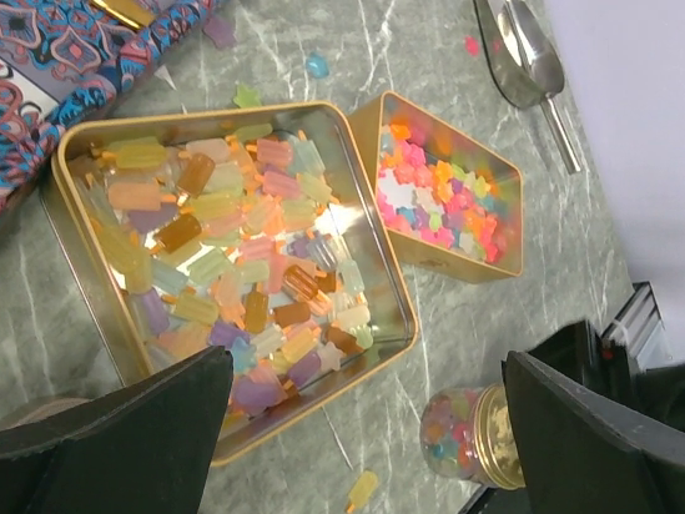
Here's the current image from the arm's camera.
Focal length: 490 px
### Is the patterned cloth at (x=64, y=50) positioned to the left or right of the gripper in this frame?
Left.

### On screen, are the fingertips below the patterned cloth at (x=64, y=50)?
Yes.

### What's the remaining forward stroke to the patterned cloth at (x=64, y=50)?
Roughly 7.9 in.

